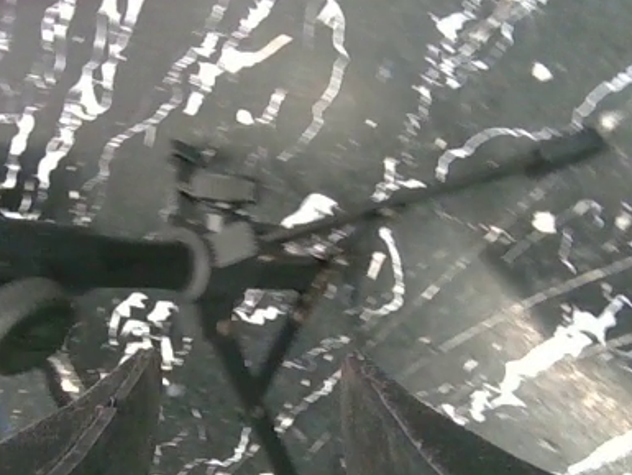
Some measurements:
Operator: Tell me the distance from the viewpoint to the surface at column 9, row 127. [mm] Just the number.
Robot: 400
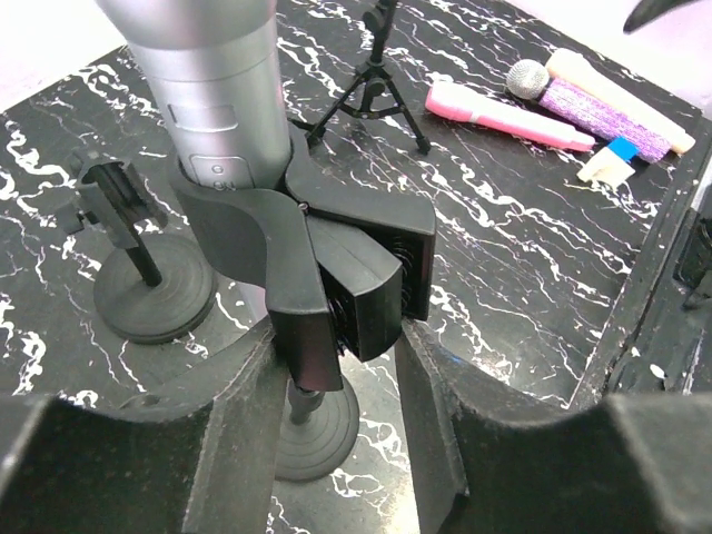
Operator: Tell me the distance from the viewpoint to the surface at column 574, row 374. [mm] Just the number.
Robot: 458
